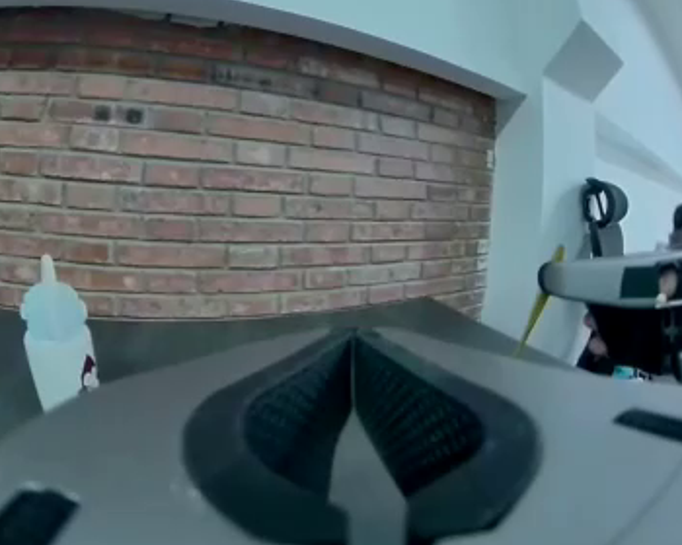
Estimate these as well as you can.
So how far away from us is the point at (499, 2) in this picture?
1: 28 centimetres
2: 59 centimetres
2: 59 centimetres
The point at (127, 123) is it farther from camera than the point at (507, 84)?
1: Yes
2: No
2: No
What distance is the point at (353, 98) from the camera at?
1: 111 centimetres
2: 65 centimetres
2: 65 centimetres
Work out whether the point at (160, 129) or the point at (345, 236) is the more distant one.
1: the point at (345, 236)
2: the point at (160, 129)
1: the point at (345, 236)
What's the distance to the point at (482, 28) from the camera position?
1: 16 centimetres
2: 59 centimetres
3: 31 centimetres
2: 59 centimetres
